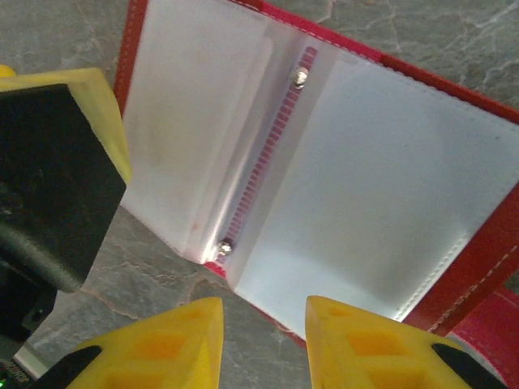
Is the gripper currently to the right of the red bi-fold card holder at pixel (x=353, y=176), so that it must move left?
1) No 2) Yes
1
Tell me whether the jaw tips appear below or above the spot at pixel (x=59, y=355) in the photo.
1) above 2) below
1
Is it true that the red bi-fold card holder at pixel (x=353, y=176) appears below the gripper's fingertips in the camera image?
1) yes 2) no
2
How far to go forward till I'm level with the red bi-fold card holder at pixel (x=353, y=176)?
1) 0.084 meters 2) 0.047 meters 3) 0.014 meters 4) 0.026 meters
4
